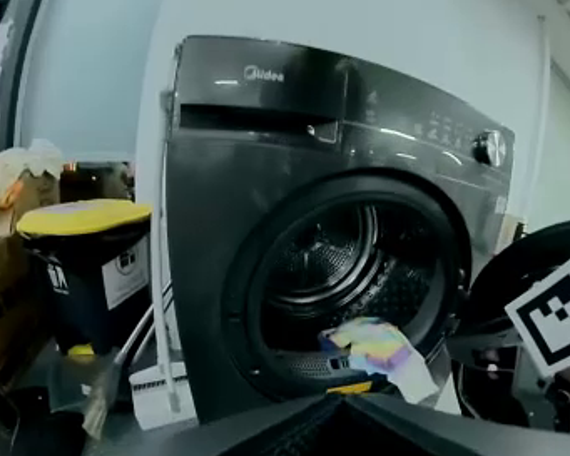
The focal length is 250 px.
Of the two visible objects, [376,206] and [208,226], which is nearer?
[208,226]

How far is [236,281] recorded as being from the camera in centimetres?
34.4

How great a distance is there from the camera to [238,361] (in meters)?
0.37

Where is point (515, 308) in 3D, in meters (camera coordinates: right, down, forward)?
(0.164, 0.053, 0.128)

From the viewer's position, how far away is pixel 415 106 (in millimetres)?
318

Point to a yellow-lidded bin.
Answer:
[91,253]

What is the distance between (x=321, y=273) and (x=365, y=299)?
0.611ft

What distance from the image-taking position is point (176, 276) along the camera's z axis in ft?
1.08

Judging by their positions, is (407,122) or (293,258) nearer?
(407,122)

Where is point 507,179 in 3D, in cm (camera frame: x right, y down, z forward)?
(42.7, -11.4, 38.3)

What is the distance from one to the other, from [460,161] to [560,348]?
1.090 feet

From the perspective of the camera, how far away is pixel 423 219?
37.3cm

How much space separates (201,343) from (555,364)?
16.16 inches

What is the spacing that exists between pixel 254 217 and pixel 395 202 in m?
0.20

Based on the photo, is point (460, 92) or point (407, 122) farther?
point (460, 92)

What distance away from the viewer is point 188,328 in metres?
0.34

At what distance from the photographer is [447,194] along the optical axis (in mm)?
352

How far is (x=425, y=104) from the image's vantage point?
1.051 feet
